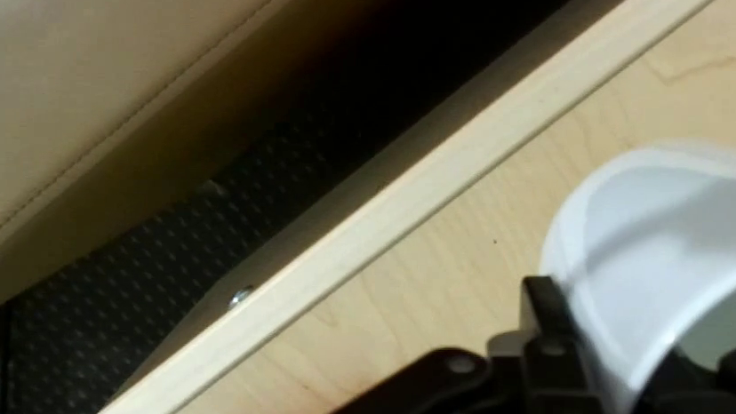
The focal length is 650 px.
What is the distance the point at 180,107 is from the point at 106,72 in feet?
0.125

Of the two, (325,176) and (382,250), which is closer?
(382,250)

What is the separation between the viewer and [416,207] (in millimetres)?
241

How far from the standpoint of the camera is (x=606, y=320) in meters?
0.132

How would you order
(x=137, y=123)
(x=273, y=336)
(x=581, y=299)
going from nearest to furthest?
(x=581, y=299) < (x=273, y=336) < (x=137, y=123)

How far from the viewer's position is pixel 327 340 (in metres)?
0.255

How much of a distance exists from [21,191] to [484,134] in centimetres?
20.5

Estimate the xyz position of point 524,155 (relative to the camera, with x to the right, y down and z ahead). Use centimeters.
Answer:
(5.8, -1.9, 23.8)

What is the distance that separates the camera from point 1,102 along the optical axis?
28.9cm

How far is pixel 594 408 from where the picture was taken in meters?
0.095

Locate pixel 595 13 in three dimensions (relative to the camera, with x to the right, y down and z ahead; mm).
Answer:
(89, -76, 252)

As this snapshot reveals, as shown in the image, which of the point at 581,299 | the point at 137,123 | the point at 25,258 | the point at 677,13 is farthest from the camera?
the point at 25,258

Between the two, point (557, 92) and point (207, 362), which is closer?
point (557, 92)

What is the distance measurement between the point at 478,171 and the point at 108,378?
3.289 ft

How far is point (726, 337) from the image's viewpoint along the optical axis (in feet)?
0.597

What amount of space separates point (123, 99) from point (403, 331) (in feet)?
0.508

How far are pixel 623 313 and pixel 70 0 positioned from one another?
9.74 inches

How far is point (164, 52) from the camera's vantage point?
0.288 meters

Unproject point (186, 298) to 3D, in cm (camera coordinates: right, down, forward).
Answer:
(-28.0, 14.5, 105.0)

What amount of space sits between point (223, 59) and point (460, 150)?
0.121 metres

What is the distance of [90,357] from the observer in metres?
1.077

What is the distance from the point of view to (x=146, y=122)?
0.996 feet
